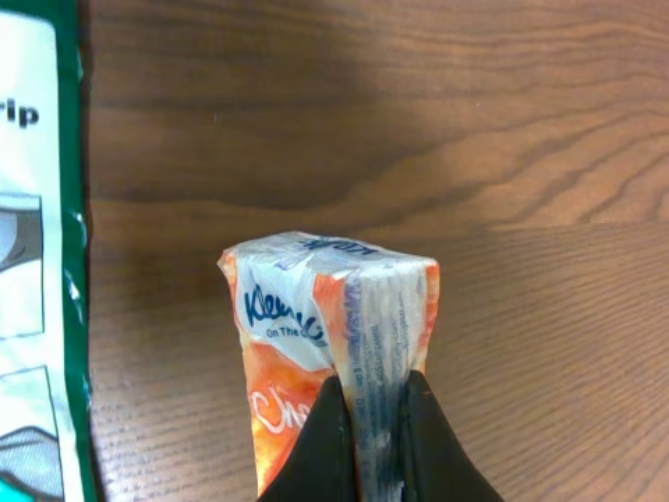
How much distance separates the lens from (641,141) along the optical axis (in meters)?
0.27

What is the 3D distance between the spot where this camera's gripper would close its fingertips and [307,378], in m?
0.02

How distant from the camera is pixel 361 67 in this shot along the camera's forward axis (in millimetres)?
182

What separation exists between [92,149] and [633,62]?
0.30m

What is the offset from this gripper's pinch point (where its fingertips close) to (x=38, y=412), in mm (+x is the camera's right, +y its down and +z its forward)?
(-83, 8, 28)

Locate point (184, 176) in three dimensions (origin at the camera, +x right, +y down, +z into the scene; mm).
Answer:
(-49, -24, 151)

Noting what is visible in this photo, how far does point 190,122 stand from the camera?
0.15 metres

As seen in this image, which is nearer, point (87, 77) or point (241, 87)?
point (87, 77)

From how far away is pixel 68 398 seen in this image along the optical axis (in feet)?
0.43

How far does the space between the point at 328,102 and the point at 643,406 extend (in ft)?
0.84

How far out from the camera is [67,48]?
0.13 m

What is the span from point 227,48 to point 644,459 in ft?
1.03

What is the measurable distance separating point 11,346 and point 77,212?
0.127ft

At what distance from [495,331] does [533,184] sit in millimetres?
77

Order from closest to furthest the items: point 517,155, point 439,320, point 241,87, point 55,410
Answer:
point 55,410 → point 241,87 → point 439,320 → point 517,155

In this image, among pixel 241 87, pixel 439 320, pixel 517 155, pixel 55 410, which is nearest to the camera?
pixel 55 410

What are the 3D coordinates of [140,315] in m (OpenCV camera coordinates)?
(-0.060, 0.020, 0.145)

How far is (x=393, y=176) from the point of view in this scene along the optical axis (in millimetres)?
187

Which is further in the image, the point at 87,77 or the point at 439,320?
the point at 439,320

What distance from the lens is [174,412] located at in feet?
0.48

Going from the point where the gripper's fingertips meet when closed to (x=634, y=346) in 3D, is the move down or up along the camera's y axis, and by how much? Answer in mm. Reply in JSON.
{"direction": "down", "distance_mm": 23}

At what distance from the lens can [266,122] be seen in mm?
164

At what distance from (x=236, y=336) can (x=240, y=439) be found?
0.116ft

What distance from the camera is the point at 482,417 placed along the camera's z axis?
0.20 m

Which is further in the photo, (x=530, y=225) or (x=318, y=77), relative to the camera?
(x=530, y=225)

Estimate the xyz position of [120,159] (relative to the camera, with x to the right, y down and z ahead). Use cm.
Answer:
(-6.6, -2.8, 14.3)

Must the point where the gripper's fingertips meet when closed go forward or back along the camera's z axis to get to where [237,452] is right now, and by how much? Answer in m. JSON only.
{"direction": "forward", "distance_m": 0.061}
